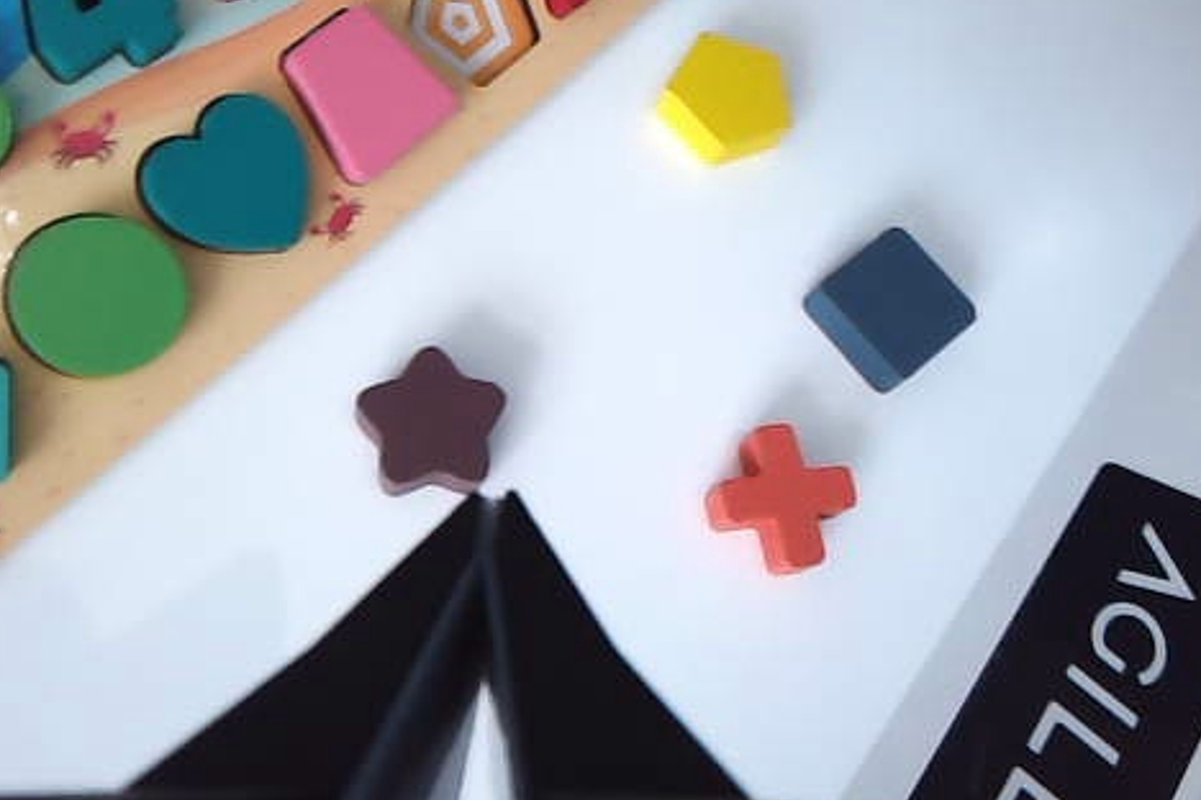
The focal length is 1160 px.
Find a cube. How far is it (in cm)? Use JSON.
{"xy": [891, 303], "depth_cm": 29.5}
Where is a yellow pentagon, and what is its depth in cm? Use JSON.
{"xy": [727, 101], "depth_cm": 30.6}
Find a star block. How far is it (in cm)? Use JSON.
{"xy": [427, 424], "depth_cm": 26.8}
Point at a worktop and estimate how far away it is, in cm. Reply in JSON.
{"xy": [560, 337], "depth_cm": 29.0}
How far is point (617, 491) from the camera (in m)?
0.280
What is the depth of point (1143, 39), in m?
0.373
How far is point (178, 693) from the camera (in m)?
0.247
